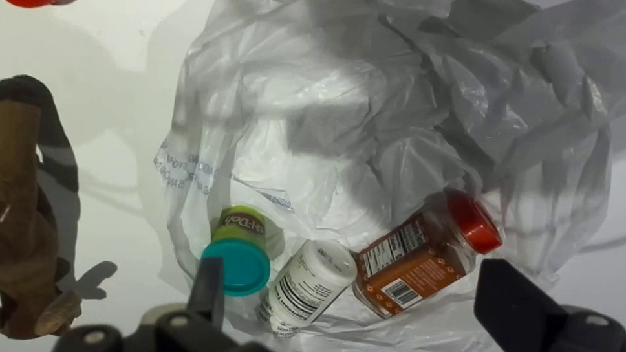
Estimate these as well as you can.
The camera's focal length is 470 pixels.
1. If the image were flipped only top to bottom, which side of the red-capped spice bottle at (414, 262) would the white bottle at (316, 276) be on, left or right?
Left
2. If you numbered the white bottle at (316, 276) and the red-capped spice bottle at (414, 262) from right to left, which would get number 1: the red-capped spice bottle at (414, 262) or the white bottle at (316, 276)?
The red-capped spice bottle
